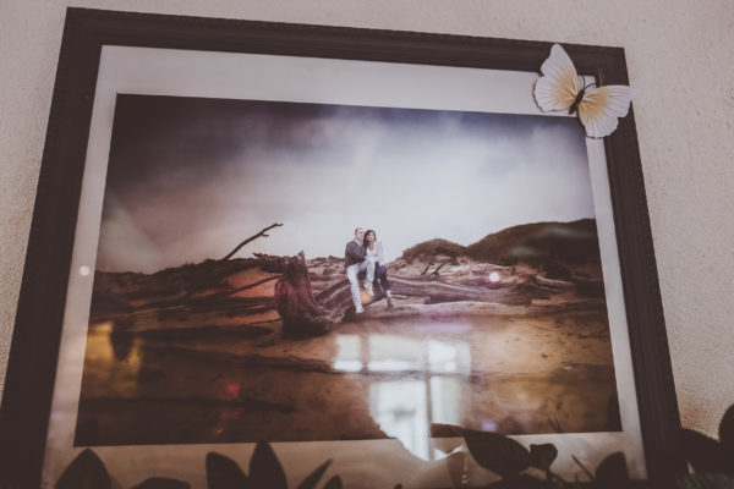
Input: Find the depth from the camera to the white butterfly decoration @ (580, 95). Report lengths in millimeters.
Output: 521 mm.
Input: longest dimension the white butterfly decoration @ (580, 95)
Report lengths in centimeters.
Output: 9.5 cm.
